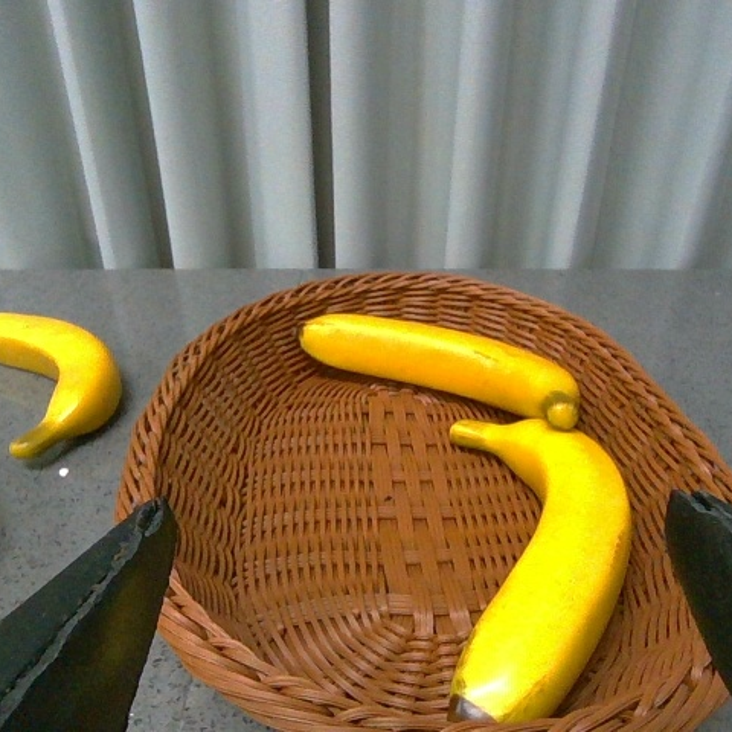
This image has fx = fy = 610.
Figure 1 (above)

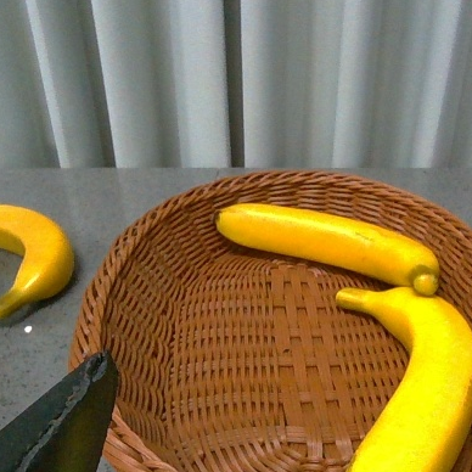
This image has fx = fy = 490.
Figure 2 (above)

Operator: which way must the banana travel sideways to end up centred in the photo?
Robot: right
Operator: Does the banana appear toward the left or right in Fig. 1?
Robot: left
